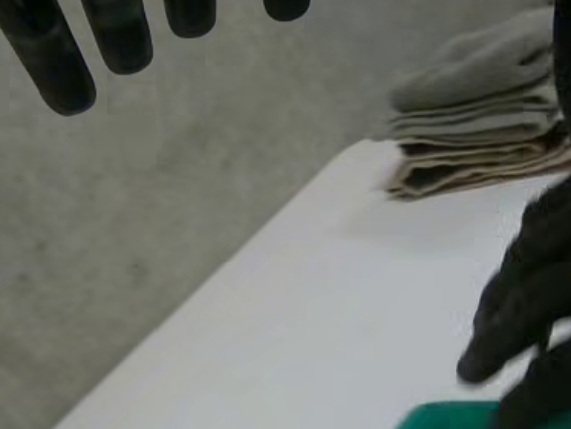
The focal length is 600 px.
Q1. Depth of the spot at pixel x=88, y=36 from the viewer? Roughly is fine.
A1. 74 cm.

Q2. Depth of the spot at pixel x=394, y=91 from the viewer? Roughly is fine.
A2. 63 cm.

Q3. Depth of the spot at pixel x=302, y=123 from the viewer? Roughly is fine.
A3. 96 cm.

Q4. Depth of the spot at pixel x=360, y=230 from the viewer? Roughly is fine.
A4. 68 cm.

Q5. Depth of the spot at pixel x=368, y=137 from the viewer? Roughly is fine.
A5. 106 cm.

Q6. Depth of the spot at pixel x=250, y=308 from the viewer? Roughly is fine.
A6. 66 cm.

